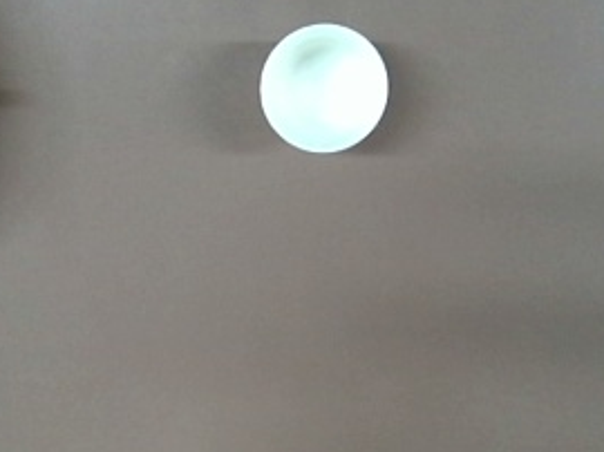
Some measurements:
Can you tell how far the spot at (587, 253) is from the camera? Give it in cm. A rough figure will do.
63 centimetres

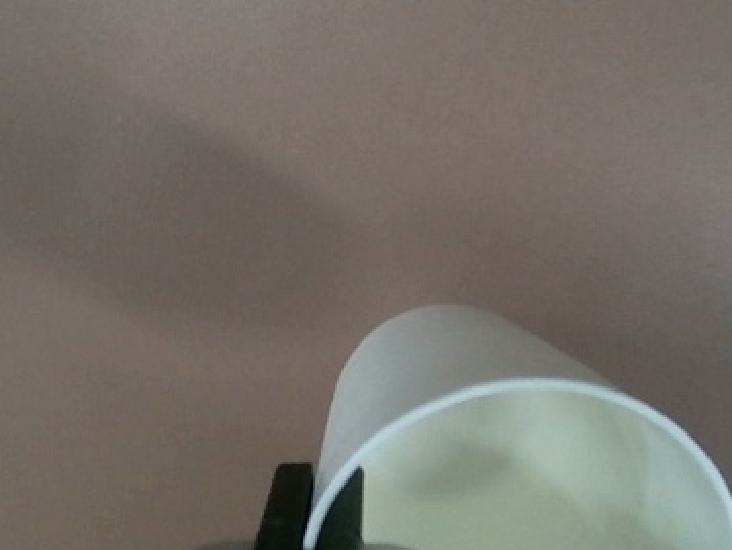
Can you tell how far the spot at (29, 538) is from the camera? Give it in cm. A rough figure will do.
34 centimetres

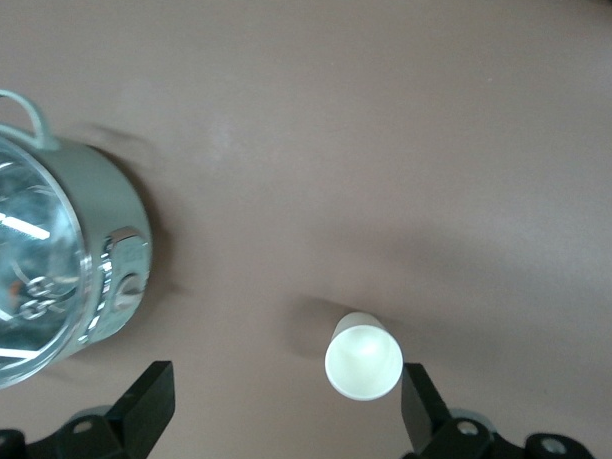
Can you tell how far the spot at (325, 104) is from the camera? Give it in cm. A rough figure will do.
44 centimetres

